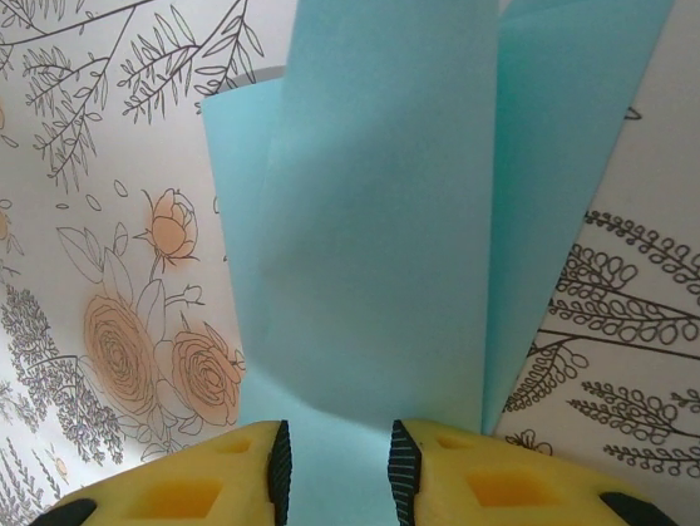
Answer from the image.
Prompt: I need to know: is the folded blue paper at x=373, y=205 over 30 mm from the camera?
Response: Yes

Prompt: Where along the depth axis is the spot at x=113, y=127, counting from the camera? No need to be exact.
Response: 121 mm or so.

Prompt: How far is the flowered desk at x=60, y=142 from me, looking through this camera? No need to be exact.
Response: About 138 mm from the camera.

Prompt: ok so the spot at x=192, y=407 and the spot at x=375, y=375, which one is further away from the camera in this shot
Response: I think the spot at x=192, y=407.

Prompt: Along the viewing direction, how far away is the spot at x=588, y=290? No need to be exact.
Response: That's 68 mm.

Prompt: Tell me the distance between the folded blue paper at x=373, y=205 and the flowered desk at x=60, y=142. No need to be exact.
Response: It comes to 108 mm.

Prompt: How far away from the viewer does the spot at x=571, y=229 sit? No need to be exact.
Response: 67 mm or so.

